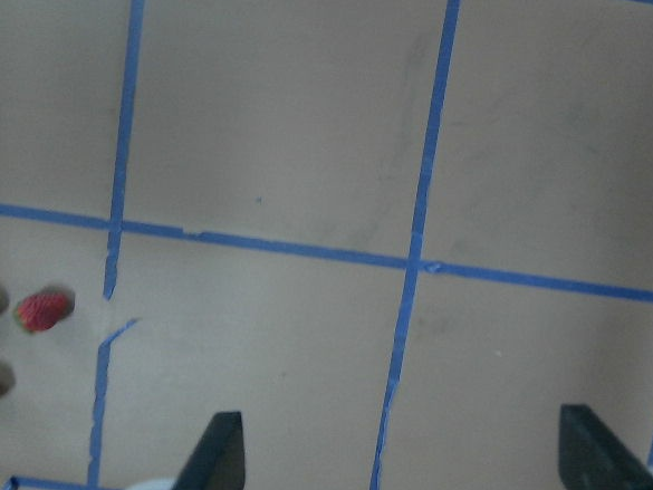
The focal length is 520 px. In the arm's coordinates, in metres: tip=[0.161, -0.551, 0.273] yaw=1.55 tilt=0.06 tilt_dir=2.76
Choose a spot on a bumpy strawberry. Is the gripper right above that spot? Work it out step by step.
Bumpy strawberry: pixel (38, 313)
Spot straight below the gripper: (370, 288)
Error right in the image ≈ -0.259 m
Error up in the image ≈ -0.009 m
Image right, in the arm's axes = (cos(yaw), sin(yaw)) = (cos(1.55), sin(1.55)) = (0.021, 1.000)
Image up, in the arm's axes = (-sin(yaw), cos(yaw)) = (-1.000, 0.021)
Move = error right · image right + error up · image up = -0.259 · (0.021, 1.000) + (-0.009) · (-1.000, 0.021) = (0.004, -0.259) m
Target = tip + move = (0.161, -0.551) + (0.004, -0.259) = (0.165, -0.810) m
Distance to move = √(0.004² + (-0.259)²) = 0.259 m
Lined up (within 0.02 m)? 0.259 ≥ 0.02, so no
